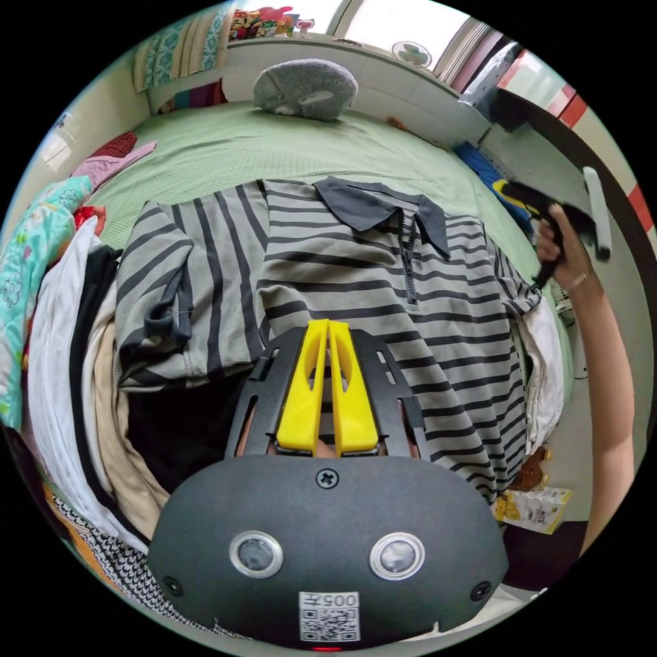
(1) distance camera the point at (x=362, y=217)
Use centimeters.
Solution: 26.8 centimeters
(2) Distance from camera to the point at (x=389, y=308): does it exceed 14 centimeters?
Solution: Yep
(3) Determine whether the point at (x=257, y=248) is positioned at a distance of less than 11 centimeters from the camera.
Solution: Nope
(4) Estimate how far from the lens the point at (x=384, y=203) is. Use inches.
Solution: 10.8 inches
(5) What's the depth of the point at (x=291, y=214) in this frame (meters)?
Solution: 0.245 meters
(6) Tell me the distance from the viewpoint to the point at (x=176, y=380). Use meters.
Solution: 0.112 meters
